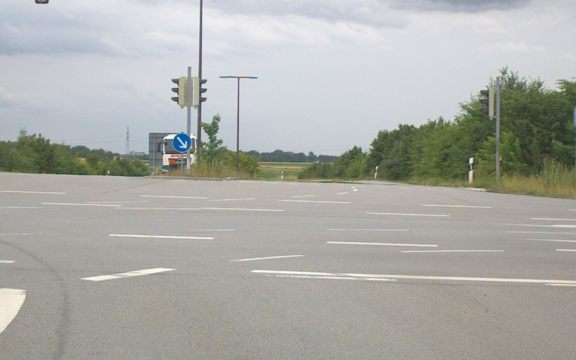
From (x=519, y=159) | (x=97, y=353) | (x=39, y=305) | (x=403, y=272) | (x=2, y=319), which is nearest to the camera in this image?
(x=97, y=353)

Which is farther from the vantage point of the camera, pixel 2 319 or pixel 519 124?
pixel 519 124

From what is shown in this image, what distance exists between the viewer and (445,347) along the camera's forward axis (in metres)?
9.85

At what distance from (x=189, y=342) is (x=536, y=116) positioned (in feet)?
135

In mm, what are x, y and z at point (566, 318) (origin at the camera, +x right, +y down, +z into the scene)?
(2377, 1173, 11512)

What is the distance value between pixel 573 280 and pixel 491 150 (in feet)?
132

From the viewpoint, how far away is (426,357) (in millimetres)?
9325

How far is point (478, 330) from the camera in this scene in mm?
10665

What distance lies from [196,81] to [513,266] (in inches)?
1144

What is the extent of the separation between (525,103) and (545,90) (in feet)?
4.72

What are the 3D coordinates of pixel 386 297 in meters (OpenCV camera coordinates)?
(0.91, 1.09, 12.53)

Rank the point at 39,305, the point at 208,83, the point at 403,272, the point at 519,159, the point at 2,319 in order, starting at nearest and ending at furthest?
the point at 2,319 → the point at 39,305 → the point at 403,272 → the point at 208,83 → the point at 519,159

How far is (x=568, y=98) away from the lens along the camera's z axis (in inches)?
1941

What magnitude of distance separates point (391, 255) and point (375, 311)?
488 cm

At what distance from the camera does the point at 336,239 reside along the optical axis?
60.9 ft

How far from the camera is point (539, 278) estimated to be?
14340 millimetres

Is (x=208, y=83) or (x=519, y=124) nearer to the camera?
(x=208, y=83)

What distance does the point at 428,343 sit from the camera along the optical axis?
9.93m

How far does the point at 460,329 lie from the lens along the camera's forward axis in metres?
10.7

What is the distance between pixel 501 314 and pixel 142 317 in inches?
125

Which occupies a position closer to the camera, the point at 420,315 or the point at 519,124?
the point at 420,315

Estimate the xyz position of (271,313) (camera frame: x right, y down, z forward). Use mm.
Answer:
(-135, 1115, 11282)

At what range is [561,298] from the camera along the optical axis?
12.7 m
